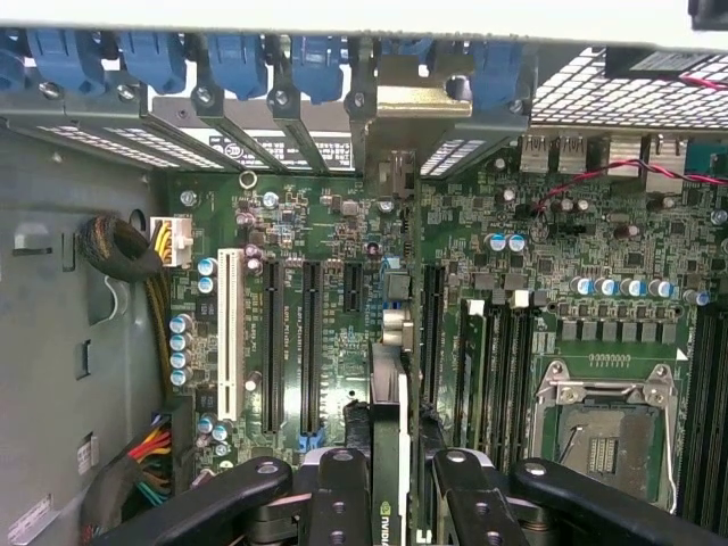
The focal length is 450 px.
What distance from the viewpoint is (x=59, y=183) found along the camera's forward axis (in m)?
0.157

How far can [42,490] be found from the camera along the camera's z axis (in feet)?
0.507

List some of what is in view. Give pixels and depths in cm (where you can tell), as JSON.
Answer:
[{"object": "gpu", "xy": [389, 415]}, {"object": "motherboard", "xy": [546, 229], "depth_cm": 22.6}]

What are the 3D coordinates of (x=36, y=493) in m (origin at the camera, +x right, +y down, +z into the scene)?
(-0.111, 0.073, 0.151)

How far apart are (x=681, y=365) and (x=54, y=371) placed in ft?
0.949

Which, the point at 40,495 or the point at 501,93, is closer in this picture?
the point at 501,93

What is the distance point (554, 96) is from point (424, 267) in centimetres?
10.1

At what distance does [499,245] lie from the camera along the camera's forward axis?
21.9cm

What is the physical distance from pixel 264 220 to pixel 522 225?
13.1cm

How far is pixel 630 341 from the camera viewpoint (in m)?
0.232

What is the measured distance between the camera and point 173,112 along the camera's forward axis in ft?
0.419

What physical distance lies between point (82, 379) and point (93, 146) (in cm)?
8.9

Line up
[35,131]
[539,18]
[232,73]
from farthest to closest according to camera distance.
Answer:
1. [35,131]
2. [232,73]
3. [539,18]

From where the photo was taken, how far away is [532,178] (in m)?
0.223

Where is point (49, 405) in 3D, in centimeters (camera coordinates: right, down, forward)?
(-11.1, 4.5, 15.6)

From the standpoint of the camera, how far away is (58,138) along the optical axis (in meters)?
0.142

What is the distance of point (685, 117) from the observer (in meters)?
0.172

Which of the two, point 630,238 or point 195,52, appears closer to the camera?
point 195,52
